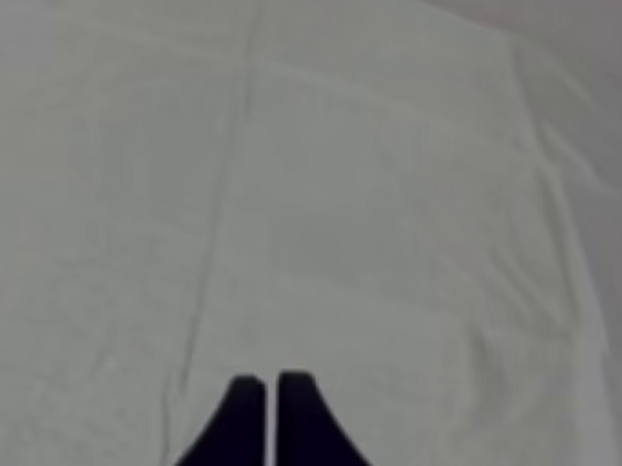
1. Not the pixel distance, the real one: how far is pixel (205, 9) from pixel (48, 443)?
0.353 m
2. Pixel (205, 9) — depth?
0.503 m
3. Is pixel (48, 443) at a shallower depth than pixel (539, 387)?
yep
4. Roughly how much farther back than pixel (276, 291) is pixel (584, 98)?
0.240 m
5. Roughly how far is pixel (468, 296) from pixel (312, 285) in the actual scene?
0.087 m
